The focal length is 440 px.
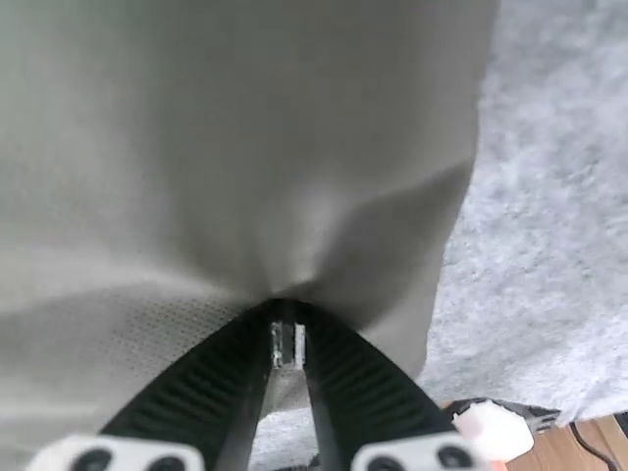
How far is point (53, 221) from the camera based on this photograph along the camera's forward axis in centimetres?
9.8

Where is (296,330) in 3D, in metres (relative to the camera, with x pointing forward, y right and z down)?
(0.120, -0.007, 0.026)

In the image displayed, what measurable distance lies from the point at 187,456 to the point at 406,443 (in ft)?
0.120

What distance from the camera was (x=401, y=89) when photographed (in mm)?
88

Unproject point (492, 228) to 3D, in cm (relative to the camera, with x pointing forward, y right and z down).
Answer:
(12.4, 4.7, -0.2)

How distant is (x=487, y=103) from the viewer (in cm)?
9.3

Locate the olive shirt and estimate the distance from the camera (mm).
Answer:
[246, 147], 94 mm

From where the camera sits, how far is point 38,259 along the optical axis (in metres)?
0.102

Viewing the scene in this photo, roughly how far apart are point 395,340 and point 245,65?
0.107 m

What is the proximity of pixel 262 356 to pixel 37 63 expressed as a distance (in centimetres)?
7.6

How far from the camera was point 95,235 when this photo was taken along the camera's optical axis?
0.335ft

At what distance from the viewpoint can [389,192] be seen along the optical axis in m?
0.108

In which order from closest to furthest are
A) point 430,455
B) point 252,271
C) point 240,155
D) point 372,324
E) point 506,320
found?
point 430,455 → point 240,155 → point 252,271 → point 372,324 → point 506,320

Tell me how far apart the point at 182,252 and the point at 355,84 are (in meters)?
0.058

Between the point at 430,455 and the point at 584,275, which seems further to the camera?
the point at 584,275

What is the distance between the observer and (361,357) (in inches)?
4.07

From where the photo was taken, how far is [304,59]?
8.1 centimetres

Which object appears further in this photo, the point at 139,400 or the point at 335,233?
the point at 335,233
